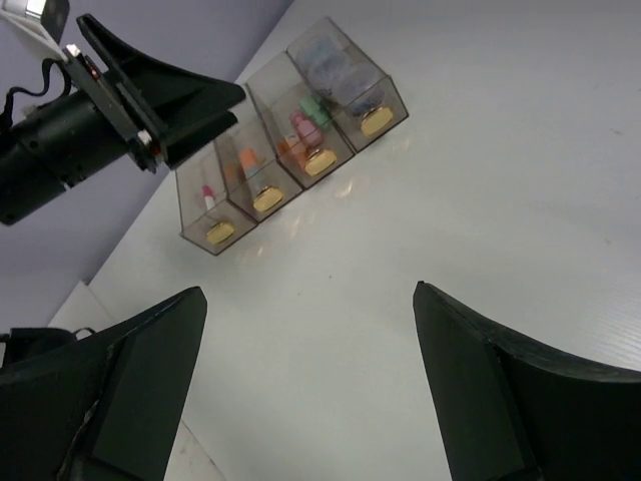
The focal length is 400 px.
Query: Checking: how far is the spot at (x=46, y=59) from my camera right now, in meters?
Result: Roughly 0.307 m.
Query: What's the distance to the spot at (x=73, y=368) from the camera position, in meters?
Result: Roughly 0.075 m.
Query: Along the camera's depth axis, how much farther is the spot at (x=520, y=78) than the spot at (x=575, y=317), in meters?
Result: Roughly 0.126 m.
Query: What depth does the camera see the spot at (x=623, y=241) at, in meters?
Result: Roughly 0.300 m.
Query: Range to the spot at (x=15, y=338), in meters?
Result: Roughly 0.389 m.
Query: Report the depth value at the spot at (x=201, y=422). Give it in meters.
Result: Roughly 0.430 m.
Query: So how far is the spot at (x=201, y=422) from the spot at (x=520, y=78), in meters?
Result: Roughly 0.506 m.
